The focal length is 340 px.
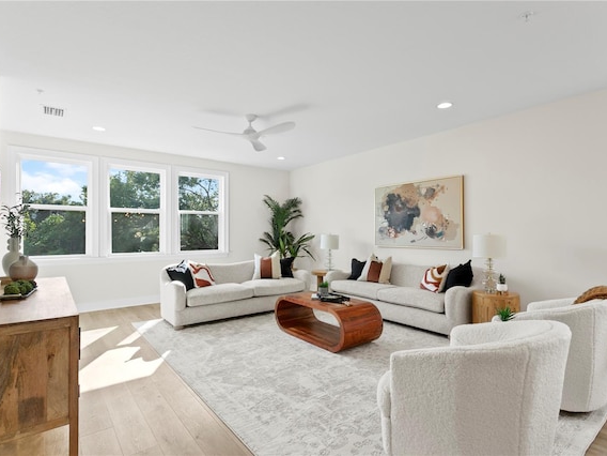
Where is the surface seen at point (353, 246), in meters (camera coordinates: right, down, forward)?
(0.92, 0.34, 6.20)

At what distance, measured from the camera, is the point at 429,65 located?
293 centimetres

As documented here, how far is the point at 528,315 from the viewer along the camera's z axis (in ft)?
7.28

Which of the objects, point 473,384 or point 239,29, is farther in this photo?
point 239,29

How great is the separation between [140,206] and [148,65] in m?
3.49

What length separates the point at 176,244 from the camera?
6.25m

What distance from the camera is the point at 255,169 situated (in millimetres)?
7244

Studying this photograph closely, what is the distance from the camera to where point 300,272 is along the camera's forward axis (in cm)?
563

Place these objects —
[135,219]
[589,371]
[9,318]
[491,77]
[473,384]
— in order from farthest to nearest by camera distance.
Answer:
1. [135,219]
2. [491,77]
3. [589,371]
4. [9,318]
5. [473,384]

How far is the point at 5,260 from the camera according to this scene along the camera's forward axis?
2.72m

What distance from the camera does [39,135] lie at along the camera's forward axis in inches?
197

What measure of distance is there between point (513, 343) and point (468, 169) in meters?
3.74

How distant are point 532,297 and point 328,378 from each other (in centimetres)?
275

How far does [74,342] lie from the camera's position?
1.87 metres

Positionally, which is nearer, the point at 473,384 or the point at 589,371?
the point at 473,384

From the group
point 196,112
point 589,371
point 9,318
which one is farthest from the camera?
point 196,112

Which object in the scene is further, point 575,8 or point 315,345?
point 315,345

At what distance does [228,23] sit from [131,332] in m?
3.65

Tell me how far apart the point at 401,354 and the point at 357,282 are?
3725 mm

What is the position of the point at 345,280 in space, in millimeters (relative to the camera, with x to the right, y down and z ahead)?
(673, 838, 5337)

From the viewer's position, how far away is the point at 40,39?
2.59 meters

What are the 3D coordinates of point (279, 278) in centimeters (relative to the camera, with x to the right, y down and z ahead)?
(-38, 81, 541)

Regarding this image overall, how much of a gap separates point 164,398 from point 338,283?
3.18m
